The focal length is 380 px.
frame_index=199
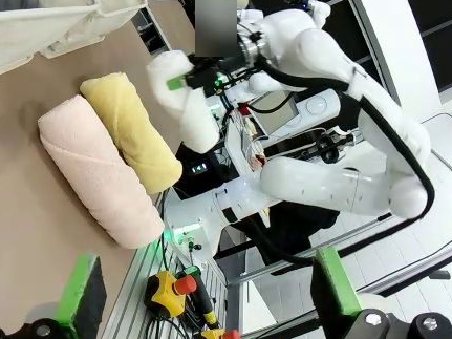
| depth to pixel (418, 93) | 437.0 centimeters |
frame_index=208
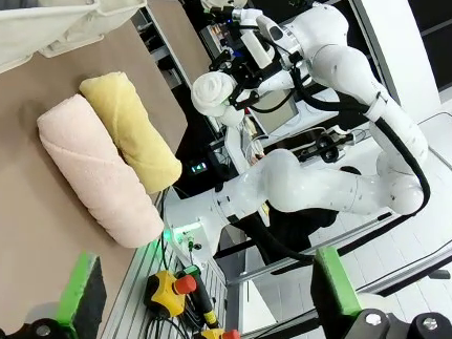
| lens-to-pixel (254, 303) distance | 134.5 centimeters |
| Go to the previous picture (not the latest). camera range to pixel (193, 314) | 89.7 centimeters |
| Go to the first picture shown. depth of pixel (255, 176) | 102.2 centimeters |
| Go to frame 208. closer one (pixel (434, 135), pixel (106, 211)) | Pixel (106, 211) |
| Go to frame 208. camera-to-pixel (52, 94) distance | 50.0 centimeters |
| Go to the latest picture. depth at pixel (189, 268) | 95.1 centimeters |
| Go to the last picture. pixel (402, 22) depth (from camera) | 405.2 centimeters |
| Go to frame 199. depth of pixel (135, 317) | 70.8 centimeters |
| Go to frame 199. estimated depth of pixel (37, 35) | 34.6 centimeters |
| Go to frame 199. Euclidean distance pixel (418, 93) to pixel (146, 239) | 476.2 centimeters |
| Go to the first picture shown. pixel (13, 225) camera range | 34.1 centimeters |
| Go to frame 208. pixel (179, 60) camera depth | 190.8 centimeters |
